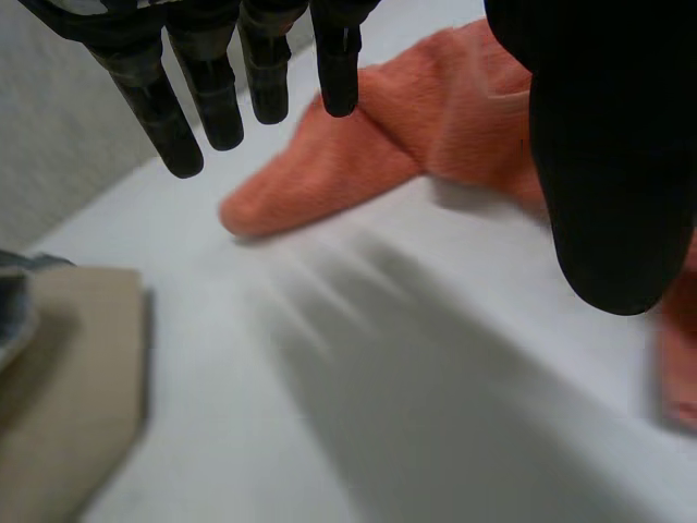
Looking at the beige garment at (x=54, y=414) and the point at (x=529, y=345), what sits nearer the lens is the point at (x=529, y=345).
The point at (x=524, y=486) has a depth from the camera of 142 mm.
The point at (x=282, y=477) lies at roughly 181 mm from the camera.
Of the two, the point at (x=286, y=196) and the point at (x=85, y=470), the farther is the point at (x=286, y=196).
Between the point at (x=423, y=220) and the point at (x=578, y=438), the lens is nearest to the point at (x=578, y=438).
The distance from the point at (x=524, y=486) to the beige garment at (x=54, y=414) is 231 mm.
